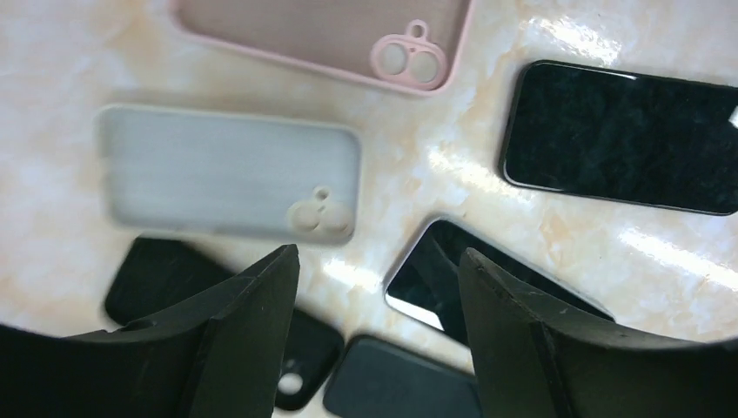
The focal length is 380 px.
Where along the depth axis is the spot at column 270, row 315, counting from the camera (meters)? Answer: Around 0.114 meters
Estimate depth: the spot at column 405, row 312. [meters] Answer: Around 0.251 meters
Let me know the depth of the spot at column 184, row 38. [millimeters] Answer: Around 204 millimeters
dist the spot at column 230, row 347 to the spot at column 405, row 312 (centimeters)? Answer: Around 17.9 centimeters
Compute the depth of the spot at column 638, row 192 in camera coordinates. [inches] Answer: Around 8.7 inches
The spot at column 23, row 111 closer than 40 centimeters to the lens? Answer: Yes
